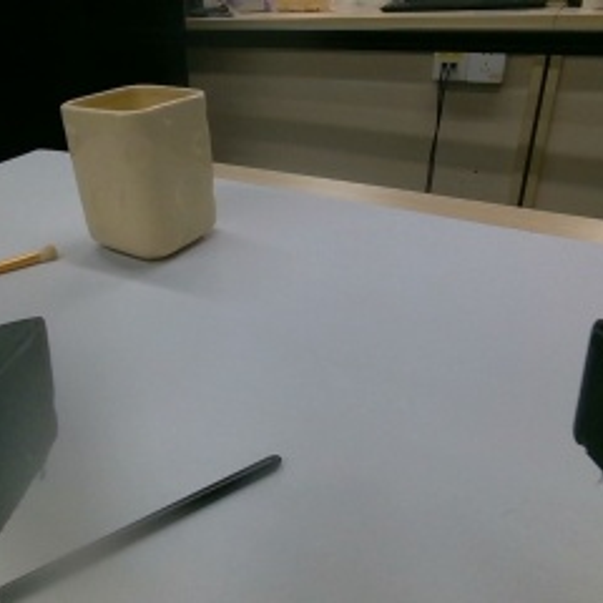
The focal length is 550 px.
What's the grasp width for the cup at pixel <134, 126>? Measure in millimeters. approximately 96 mm
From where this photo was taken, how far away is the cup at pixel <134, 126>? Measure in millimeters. approximately 349 mm
